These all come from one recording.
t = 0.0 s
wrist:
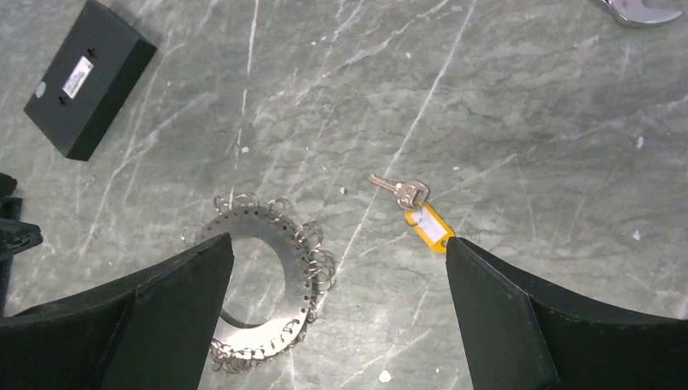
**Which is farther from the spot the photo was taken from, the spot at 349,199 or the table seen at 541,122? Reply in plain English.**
The spot at 349,199 lies farther out.

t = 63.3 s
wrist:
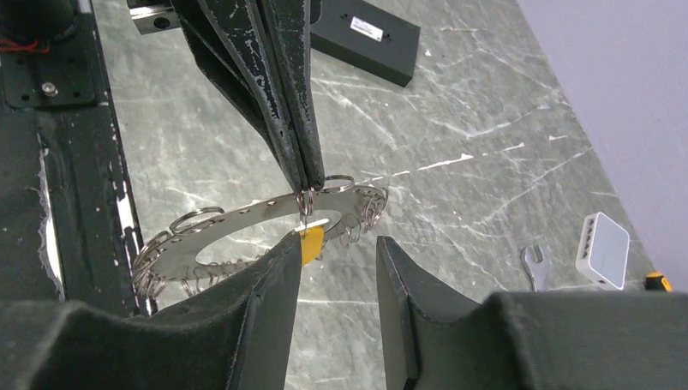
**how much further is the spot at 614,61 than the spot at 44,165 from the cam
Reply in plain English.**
9.5 in.

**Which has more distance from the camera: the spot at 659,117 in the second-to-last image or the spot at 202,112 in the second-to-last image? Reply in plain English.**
I think the spot at 202,112 in the second-to-last image.

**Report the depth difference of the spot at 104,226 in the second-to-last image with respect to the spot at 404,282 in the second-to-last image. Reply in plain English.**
by 4.6 in

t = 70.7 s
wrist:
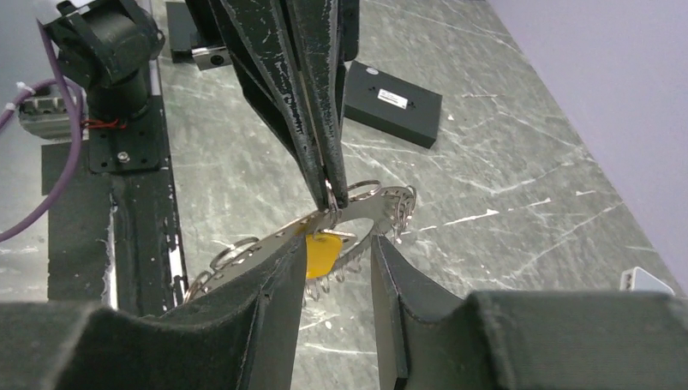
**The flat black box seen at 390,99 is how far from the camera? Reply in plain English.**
Its depth is about 22.4 in.

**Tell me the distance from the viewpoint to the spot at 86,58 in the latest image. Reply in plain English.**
The camera is 13.8 in from the spot at 86,58 in the latest image.

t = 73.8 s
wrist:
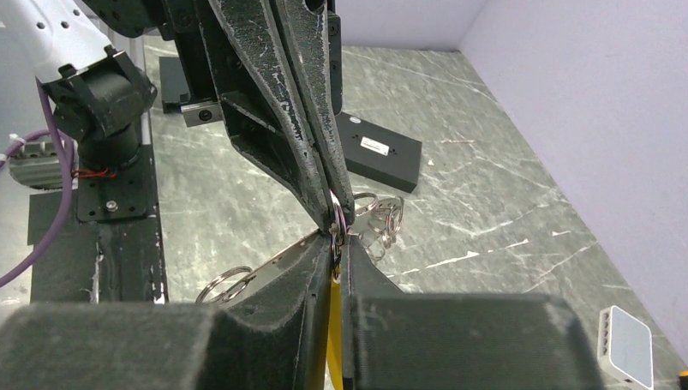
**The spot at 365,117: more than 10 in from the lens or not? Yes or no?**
Yes

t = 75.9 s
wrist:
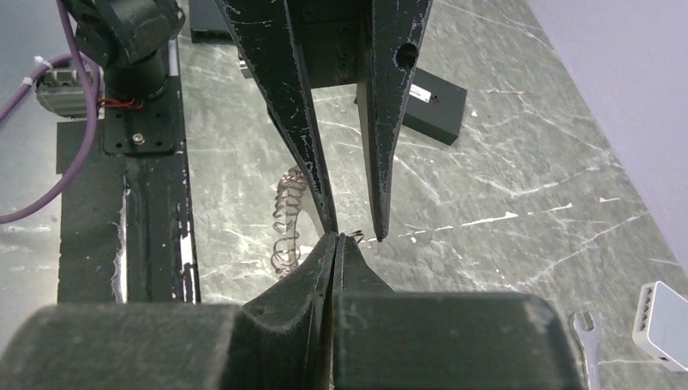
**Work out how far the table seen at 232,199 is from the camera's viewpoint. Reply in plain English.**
It's 17.0 in away.

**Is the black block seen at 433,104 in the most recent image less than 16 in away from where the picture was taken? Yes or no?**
No

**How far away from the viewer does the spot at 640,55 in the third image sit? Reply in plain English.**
About 23.0 in.

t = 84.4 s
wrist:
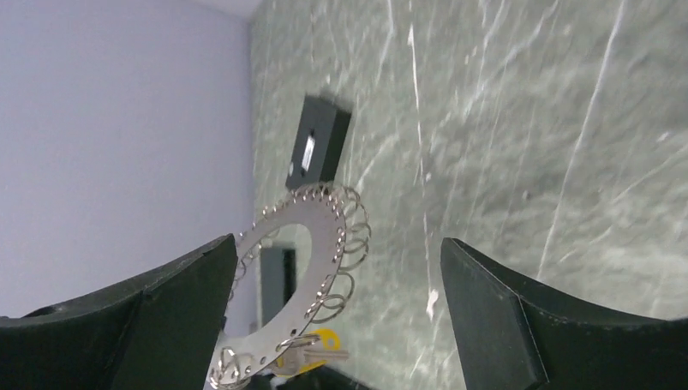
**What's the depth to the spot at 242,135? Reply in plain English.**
33.6 in, roughly.

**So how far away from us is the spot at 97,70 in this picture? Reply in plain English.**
I'd say 27.7 in.

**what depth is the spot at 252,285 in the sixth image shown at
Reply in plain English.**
Looks like 32.3 in.

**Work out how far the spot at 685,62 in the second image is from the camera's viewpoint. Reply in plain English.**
The spot at 685,62 in the second image sits about 20.0 in away.

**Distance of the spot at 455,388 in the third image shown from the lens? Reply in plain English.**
1.6 in.

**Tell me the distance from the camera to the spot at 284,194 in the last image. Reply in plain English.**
Roughly 27.3 in.

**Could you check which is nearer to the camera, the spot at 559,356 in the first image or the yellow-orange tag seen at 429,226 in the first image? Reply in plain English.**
The closer one is the spot at 559,356 in the first image.

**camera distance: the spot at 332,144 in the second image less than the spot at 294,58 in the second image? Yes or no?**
No

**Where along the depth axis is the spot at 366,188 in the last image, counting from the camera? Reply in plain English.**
Around 19.1 in.

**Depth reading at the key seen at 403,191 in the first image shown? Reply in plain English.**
That's 12.3 in.

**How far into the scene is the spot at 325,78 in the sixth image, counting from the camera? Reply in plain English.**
22.7 in, roughly.

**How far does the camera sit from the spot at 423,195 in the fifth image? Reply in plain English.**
19.8 in, roughly.

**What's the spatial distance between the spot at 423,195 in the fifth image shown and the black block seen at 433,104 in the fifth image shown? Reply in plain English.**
Close to 5.7 in.

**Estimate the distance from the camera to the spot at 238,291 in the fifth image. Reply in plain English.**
It's about 15.4 in away.

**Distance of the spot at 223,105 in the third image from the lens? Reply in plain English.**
Depth: 20.3 in.

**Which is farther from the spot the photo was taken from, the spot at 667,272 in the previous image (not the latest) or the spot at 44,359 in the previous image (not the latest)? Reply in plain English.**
The spot at 667,272 in the previous image (not the latest) sits farther back.

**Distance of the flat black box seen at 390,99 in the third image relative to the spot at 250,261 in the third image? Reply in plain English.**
About 17.9 in.

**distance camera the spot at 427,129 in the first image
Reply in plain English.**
Depth: 12.3 in.

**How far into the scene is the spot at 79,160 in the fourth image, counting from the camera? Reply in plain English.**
I'd estimate 18.1 in.

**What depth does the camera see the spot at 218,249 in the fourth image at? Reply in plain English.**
Estimated at 18.0 in.

